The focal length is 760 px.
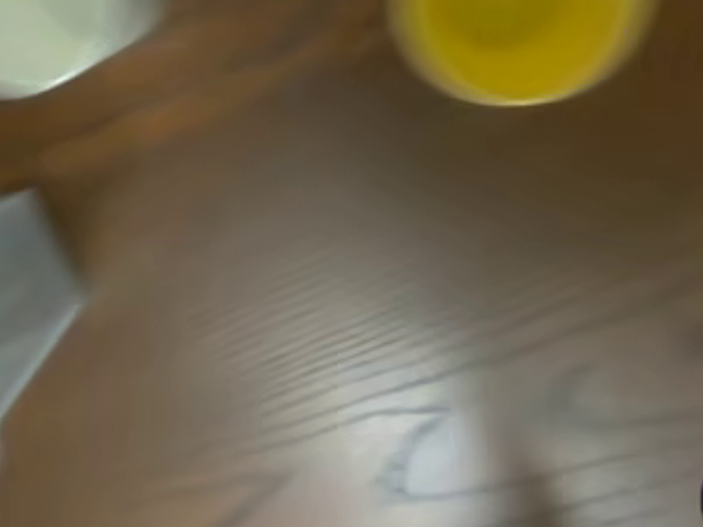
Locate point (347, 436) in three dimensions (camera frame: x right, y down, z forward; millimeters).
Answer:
(-2, 88, 399)

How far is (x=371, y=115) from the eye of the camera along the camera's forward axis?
1.126 ft

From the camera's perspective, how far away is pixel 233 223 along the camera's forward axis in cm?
36.6

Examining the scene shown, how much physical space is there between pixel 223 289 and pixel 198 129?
0.080 meters

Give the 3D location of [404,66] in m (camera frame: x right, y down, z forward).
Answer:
(0.023, -0.088, 0.335)

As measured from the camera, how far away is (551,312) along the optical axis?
1.206 ft

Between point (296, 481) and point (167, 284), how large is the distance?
125 millimetres

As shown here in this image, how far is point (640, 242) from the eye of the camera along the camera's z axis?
1.157ft

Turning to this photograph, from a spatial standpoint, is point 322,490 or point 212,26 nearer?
point 212,26

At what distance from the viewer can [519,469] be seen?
1.302ft

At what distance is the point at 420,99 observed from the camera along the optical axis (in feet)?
1.112

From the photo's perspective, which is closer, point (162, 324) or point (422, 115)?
point (422, 115)

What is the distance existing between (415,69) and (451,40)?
62 millimetres

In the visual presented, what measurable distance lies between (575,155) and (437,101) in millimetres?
67

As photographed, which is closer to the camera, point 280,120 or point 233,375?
point 280,120

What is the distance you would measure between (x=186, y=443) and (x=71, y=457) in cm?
6.6

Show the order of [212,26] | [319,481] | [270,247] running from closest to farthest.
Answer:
[212,26] → [270,247] → [319,481]

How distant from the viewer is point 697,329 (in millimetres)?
364

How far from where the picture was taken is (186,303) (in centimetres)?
38.2

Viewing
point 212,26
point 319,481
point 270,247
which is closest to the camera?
point 212,26

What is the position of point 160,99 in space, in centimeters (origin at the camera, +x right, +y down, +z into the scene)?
(-8.9, -7.7, 34.9)

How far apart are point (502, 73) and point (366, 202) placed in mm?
105

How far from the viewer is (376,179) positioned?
353 millimetres
